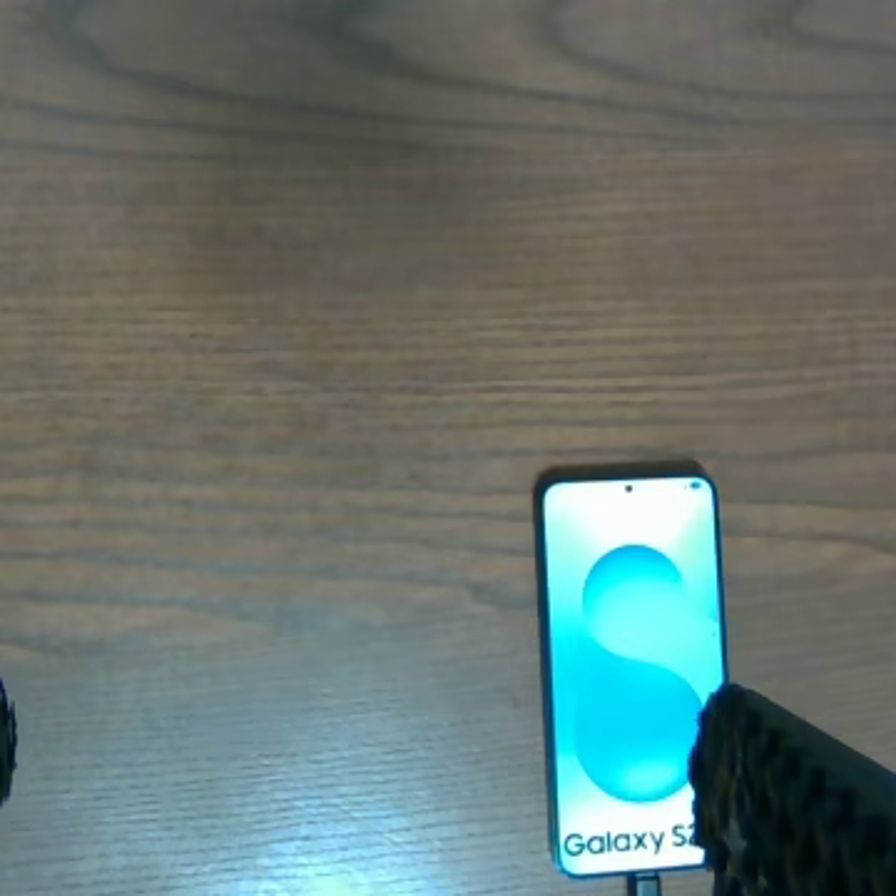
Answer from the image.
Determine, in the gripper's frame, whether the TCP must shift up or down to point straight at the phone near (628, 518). down
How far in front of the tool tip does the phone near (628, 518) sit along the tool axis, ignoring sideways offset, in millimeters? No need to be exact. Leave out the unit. 209
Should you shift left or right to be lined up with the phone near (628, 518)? right
